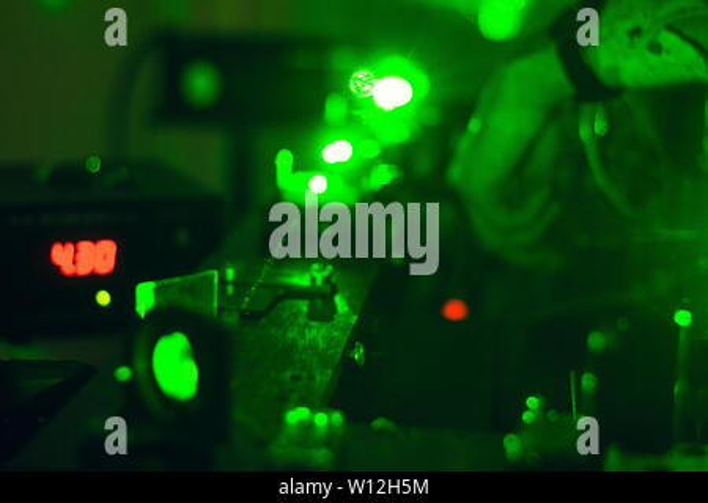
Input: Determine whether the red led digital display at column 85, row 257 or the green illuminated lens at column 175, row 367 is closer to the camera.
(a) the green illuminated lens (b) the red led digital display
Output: a
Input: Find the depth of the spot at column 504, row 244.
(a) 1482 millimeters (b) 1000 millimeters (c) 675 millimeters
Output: c
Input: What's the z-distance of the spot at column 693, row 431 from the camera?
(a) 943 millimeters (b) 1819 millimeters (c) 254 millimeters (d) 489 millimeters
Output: d
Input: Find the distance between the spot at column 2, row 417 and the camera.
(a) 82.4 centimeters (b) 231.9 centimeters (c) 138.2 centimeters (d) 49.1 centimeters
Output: d
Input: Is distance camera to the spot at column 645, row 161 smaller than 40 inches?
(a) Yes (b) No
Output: a
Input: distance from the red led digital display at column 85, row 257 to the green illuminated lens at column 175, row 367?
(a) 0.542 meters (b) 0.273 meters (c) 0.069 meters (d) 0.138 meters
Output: b
